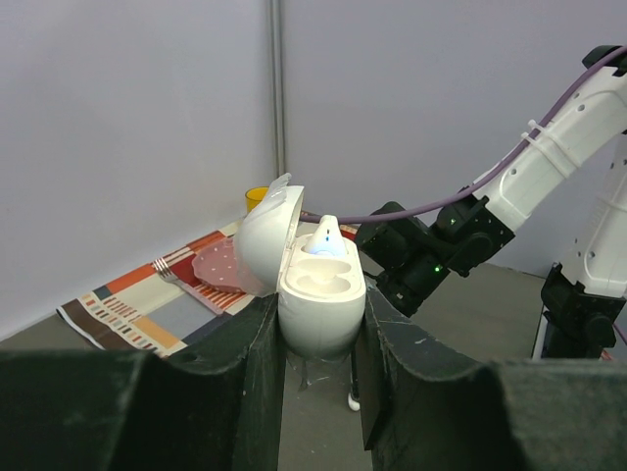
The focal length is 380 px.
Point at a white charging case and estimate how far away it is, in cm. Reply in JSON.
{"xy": [320, 288], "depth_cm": 10.6}
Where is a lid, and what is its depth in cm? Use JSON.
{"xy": [266, 233], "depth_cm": 11.1}
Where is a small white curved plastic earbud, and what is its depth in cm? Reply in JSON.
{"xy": [325, 240], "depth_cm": 13.1}
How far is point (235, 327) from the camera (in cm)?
9.5
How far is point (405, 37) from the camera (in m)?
0.796
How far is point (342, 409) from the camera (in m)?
0.496
